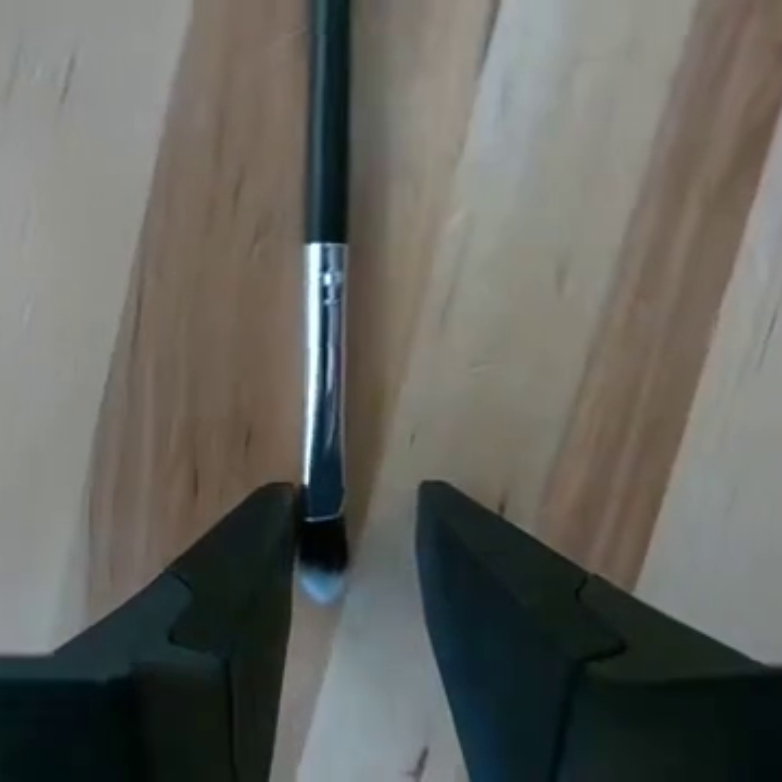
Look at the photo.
The makeup brush located at (326, 326) is located 34mm from the end effector's fingertips.
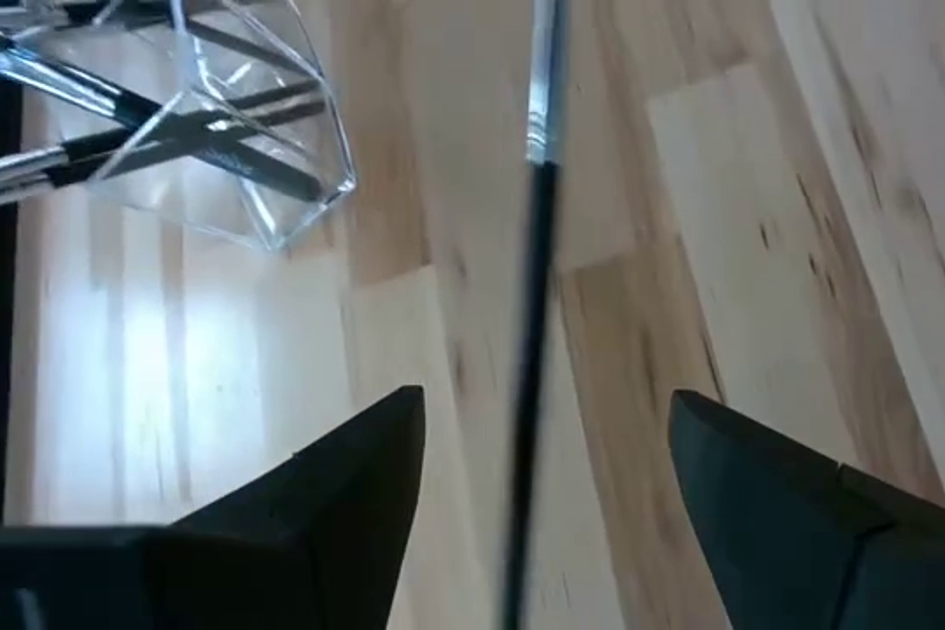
The thin brush located at (531, 279) is located 91mm from the end effector's fingertips.
